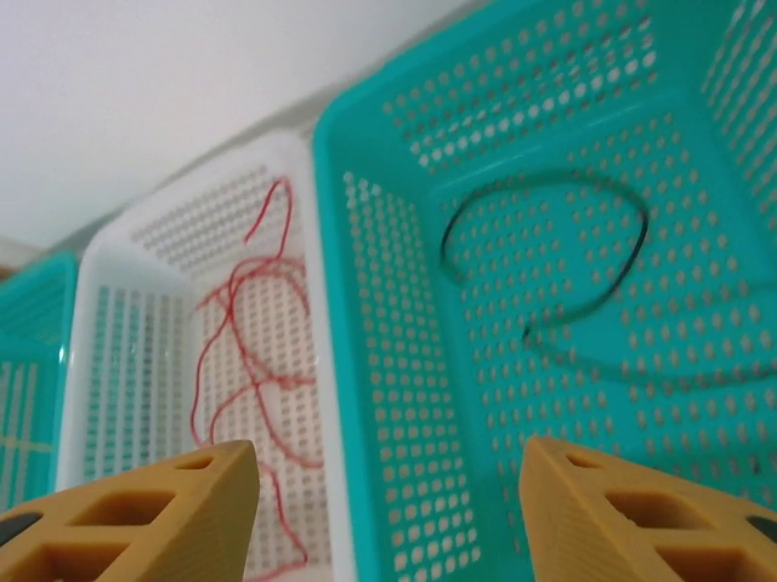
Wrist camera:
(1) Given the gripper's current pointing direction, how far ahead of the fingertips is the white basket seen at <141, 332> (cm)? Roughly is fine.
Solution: 31
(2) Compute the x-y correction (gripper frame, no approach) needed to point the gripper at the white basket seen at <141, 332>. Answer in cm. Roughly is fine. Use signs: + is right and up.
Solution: -23, -17
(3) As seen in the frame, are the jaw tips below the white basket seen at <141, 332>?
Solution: yes
